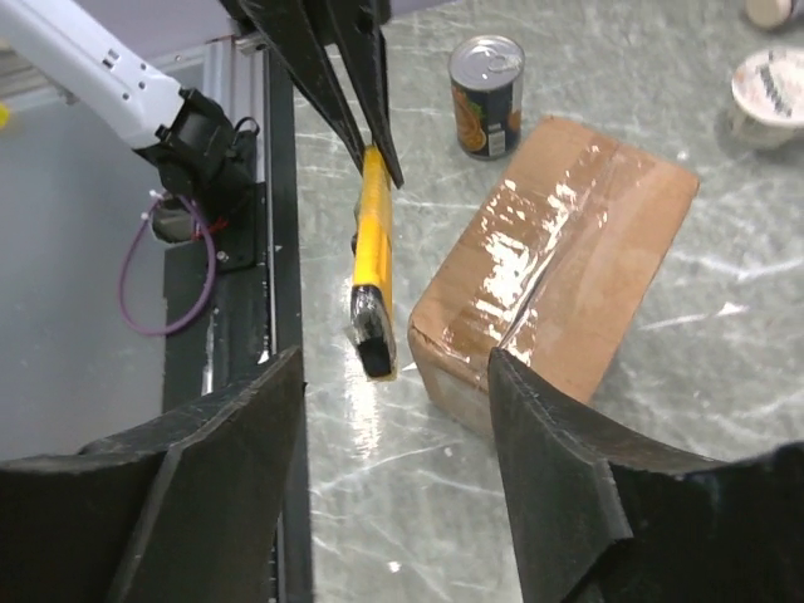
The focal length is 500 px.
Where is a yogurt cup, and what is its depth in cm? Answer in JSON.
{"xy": [766, 116], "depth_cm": 46.9}
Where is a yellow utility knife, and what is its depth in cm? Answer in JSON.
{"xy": [372, 302], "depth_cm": 15.4}
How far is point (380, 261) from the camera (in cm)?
17.3
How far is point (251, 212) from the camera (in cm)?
58.7
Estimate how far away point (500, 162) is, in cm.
56.4
